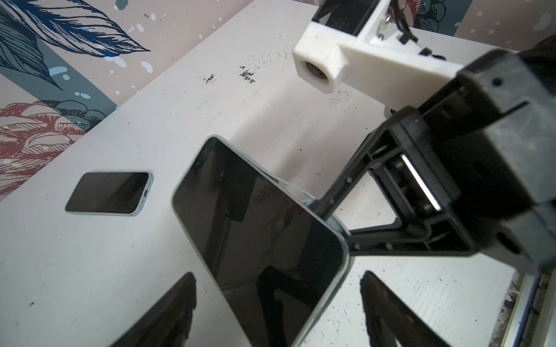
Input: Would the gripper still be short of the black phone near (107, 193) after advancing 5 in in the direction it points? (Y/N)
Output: Y
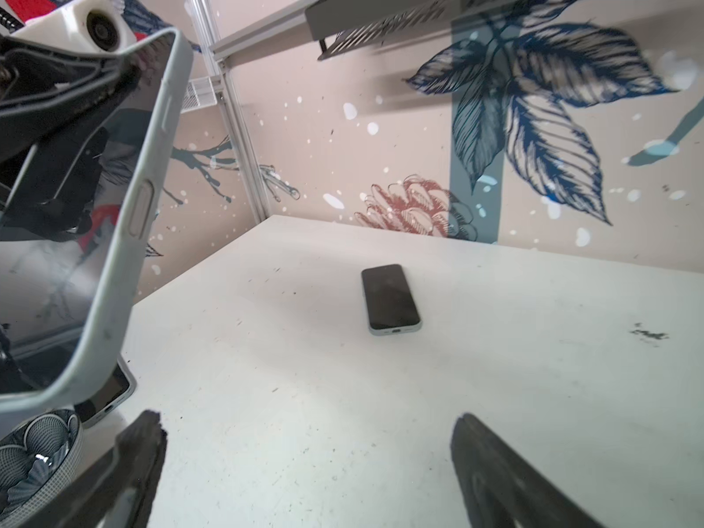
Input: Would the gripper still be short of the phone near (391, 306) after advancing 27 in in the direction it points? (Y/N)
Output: N
